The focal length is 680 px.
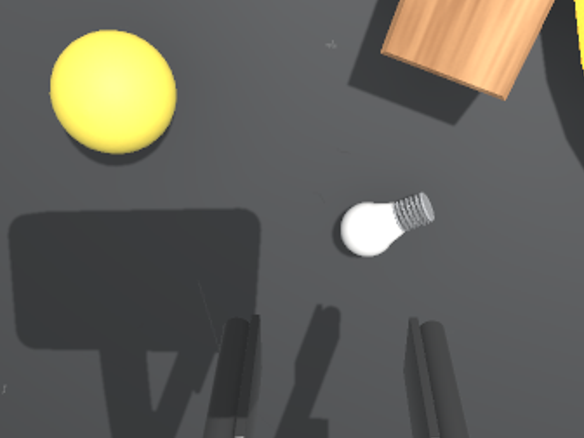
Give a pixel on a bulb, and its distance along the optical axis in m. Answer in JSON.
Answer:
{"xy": [383, 223], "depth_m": 0.249}

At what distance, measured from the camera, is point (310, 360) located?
30.9 cm

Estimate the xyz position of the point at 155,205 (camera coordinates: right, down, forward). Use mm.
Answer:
(-57, -5, 289)

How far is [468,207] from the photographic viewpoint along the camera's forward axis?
0.257 meters

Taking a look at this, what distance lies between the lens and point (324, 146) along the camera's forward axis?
25.9cm

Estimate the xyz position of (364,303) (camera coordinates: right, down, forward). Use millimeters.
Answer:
(31, 36, 288)

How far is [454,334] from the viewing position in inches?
11.21

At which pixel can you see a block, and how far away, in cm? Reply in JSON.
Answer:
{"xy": [473, 2], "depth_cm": 18.6}

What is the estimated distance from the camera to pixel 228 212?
0.283 metres

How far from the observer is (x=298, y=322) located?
30.0cm

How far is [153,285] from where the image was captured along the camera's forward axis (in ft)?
1.015

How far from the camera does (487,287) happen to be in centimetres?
27.1

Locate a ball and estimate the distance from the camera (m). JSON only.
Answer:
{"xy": [113, 91], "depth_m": 0.224}
